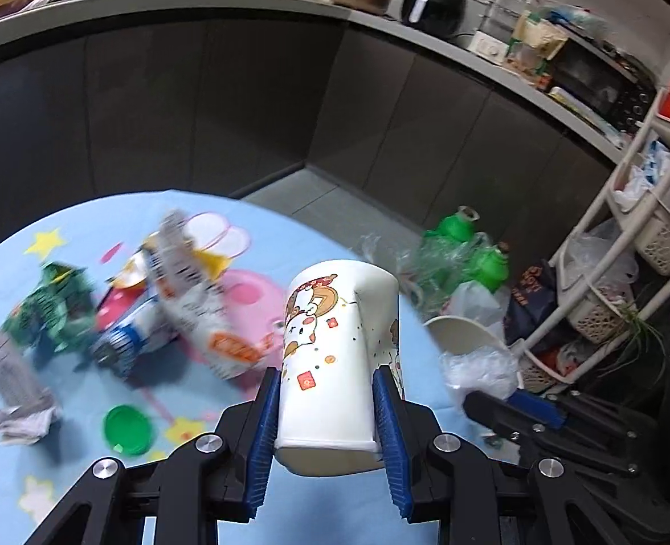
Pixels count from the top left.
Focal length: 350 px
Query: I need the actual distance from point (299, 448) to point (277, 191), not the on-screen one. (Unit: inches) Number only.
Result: 56.0
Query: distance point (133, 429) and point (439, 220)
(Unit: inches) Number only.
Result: 54.0
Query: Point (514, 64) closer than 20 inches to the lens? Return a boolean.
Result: false
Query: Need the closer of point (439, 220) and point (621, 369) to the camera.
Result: point (621, 369)
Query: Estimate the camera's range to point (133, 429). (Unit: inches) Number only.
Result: 7.8
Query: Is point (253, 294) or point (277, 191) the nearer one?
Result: point (253, 294)
